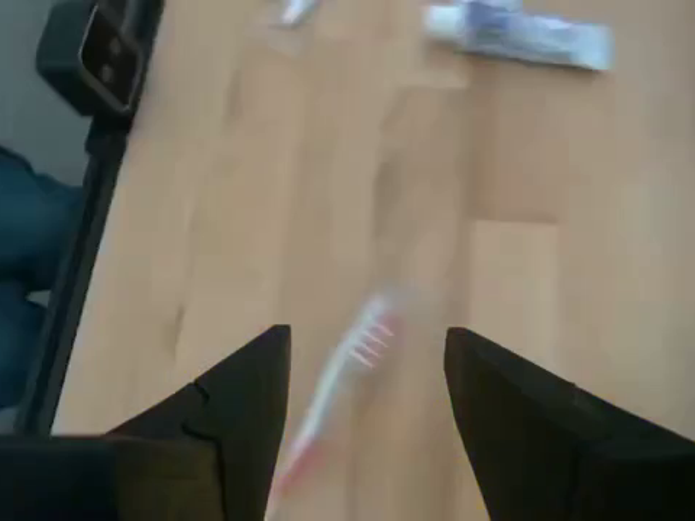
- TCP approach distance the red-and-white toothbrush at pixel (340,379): 9.4 cm
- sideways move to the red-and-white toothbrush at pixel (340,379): Left by 0.7 cm
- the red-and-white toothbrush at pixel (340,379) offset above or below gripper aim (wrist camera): Down by 7.4 cm
